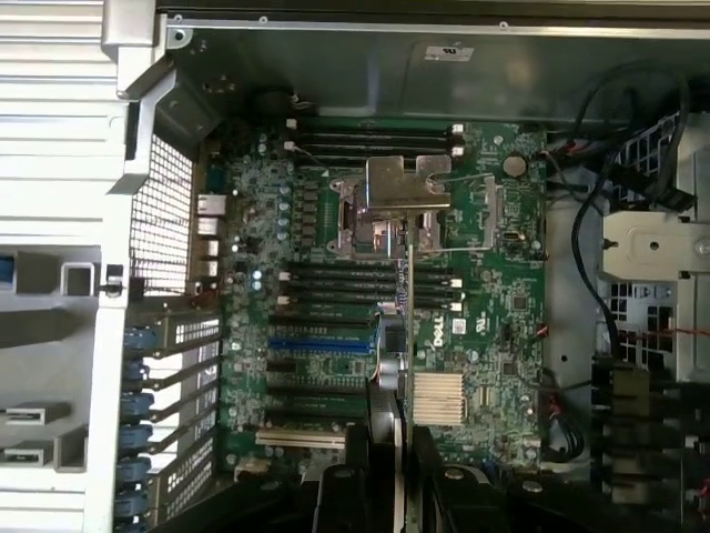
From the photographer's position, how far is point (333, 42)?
277mm

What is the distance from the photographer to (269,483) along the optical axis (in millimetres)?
92

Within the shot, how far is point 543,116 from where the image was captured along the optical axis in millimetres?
382

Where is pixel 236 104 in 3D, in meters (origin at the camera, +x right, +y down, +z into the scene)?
(-0.102, -0.144, 0.377)

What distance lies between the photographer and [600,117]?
0.38 meters

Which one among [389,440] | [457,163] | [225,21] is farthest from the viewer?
[457,163]

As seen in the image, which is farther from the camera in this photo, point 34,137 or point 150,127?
point 34,137

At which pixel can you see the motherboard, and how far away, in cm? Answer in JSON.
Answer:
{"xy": [499, 268], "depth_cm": 39.0}

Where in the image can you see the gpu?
(409,322)

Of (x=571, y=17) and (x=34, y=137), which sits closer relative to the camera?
(x=571, y=17)

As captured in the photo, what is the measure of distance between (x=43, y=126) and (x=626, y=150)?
552 mm

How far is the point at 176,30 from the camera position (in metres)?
0.26

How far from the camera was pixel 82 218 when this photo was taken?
42.6cm

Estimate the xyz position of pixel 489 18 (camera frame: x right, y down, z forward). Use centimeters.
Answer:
(8.1, -15.2, 25.9)

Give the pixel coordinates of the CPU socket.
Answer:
(394, 204)

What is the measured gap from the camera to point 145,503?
273mm

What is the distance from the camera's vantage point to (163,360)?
0.29 meters

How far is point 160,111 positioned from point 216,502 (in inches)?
10.25

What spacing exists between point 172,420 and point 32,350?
0.689 feet

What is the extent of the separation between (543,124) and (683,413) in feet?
0.84

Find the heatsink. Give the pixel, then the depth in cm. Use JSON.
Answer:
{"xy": [432, 398], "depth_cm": 38.1}
